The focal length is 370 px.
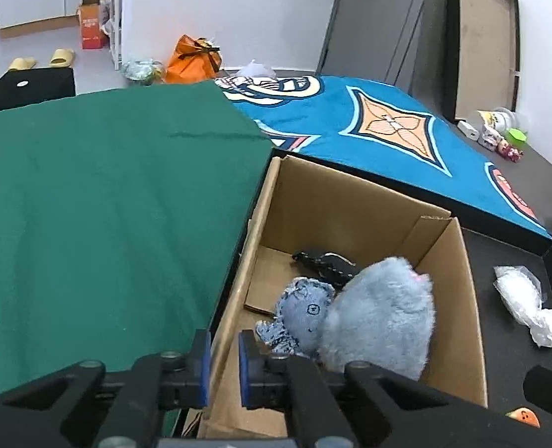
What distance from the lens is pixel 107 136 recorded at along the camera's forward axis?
0.402m

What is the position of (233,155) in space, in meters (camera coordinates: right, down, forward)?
(-0.047, -0.078, 0.417)

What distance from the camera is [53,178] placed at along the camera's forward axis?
340mm

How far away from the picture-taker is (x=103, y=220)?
12.35 inches

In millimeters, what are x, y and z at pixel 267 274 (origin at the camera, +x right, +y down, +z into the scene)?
(-7, 40, 287)

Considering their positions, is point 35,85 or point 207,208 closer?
point 207,208

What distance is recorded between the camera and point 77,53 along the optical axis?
1.532 m

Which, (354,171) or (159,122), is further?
(159,122)

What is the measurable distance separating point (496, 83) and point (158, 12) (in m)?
1.182

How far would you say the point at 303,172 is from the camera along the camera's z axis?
25.9 centimetres

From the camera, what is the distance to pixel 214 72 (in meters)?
1.223

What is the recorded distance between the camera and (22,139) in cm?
37.5

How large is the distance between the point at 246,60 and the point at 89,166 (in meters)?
1.284

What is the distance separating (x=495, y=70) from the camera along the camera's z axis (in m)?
0.782

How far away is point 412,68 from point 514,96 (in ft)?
1.349

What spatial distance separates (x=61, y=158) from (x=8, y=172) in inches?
2.63

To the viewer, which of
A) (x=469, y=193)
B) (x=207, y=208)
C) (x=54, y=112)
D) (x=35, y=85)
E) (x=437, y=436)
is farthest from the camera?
(x=35, y=85)

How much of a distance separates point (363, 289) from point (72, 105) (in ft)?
1.470

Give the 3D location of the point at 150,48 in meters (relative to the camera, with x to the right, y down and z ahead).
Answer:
(-0.477, -0.712, 1.303)

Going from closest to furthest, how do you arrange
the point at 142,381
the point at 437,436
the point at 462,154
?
1. the point at 437,436
2. the point at 142,381
3. the point at 462,154

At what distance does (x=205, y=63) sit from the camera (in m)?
1.193

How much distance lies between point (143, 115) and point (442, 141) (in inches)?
17.97
